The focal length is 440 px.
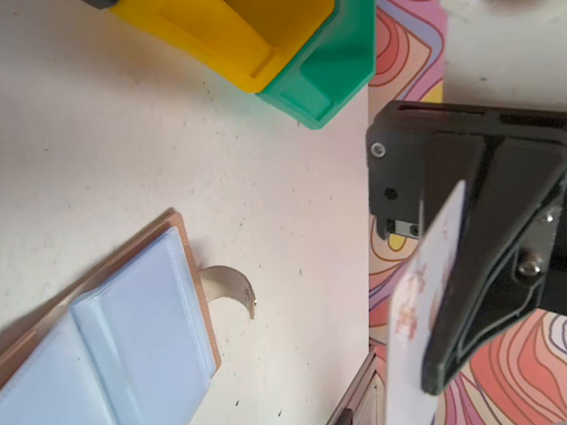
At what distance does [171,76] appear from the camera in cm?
24.1

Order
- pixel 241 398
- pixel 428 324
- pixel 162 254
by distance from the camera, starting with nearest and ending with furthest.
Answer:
pixel 428 324 → pixel 162 254 → pixel 241 398

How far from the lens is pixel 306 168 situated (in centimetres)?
44.2

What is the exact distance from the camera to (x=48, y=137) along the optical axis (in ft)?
0.55

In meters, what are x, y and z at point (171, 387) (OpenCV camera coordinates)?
(-0.059, 0.085, 0.221)

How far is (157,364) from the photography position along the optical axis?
211 millimetres

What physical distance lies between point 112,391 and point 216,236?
0.12 m

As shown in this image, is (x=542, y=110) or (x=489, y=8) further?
(x=542, y=110)

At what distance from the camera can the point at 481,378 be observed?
2.320 feet

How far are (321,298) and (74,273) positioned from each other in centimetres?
34.0

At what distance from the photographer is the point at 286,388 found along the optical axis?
1.281 ft

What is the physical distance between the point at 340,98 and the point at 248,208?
124 millimetres

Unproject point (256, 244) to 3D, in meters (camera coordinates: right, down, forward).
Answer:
(-0.022, 0.024, 0.336)

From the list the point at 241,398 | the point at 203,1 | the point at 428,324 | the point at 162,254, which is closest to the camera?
the point at 428,324

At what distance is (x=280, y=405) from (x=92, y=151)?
277 millimetres

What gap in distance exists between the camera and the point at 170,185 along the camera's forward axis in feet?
0.78

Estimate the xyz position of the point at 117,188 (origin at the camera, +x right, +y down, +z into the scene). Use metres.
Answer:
(-0.078, -0.010, 0.202)

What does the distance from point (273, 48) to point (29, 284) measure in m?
0.17

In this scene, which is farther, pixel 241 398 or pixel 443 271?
pixel 241 398

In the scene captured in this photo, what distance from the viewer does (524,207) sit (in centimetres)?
14.6

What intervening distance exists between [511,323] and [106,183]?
17.9cm

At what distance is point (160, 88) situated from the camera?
23.2 centimetres
